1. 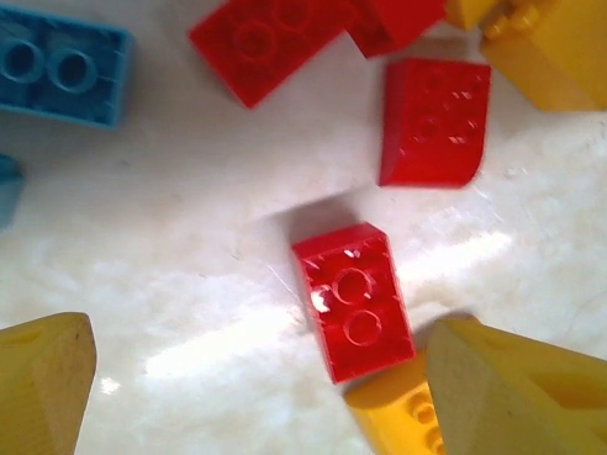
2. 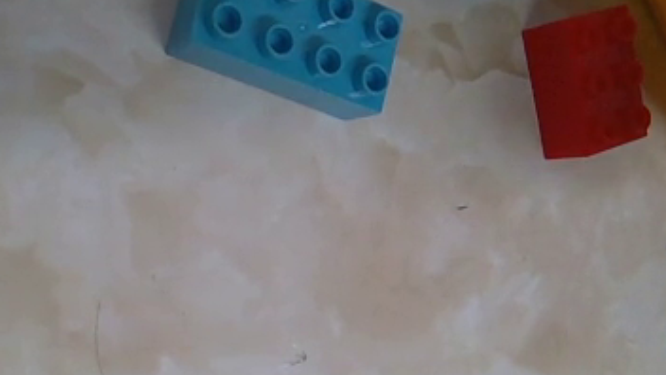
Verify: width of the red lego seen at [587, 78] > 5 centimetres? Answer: No.
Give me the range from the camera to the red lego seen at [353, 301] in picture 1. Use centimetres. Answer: 17 centimetres.
